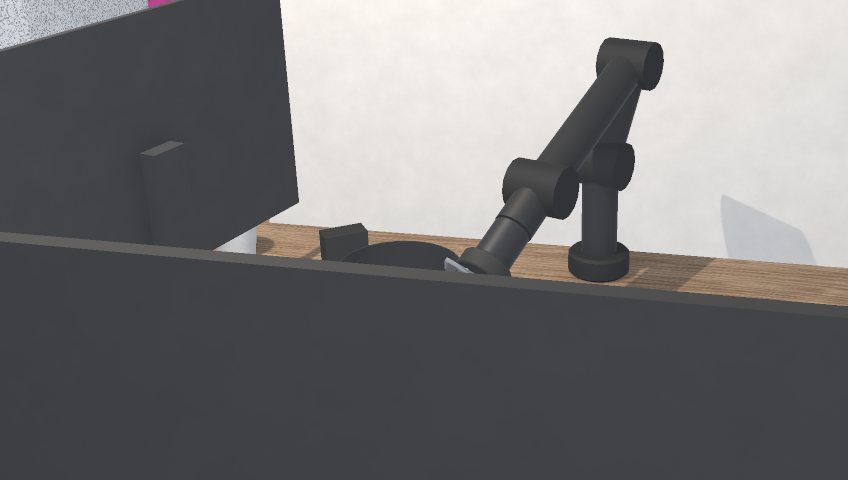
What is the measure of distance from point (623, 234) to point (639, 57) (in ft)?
1.53

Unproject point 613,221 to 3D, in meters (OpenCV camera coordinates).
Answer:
(0.277, -0.027, 1.615)

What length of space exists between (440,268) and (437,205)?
50.4 cm

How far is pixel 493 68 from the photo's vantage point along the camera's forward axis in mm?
1910

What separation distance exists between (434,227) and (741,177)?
0.56 meters

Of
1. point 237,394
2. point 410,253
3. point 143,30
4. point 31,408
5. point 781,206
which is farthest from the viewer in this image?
point 781,206

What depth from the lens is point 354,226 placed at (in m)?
1.63

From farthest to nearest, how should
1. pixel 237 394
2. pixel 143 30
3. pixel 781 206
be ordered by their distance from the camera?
pixel 781 206 → pixel 143 30 → pixel 237 394

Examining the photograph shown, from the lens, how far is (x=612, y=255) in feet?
5.36

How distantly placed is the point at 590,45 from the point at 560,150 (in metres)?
0.47

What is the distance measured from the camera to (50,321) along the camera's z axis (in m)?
1.04

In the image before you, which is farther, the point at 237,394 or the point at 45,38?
the point at 45,38

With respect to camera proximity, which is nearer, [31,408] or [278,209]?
[31,408]

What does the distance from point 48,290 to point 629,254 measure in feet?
2.95

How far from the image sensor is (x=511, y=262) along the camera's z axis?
4.501 ft

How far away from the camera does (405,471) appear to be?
3.251ft

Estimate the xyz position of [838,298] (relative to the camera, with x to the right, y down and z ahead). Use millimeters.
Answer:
(582, 82, 1550)

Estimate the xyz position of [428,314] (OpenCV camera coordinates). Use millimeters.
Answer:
(4, 62, 919)

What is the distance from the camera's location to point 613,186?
157.0 cm

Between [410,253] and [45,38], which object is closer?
[45,38]

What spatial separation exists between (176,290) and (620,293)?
15.47 inches

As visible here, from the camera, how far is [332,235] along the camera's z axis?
5.248ft

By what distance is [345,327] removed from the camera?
94.8 centimetres
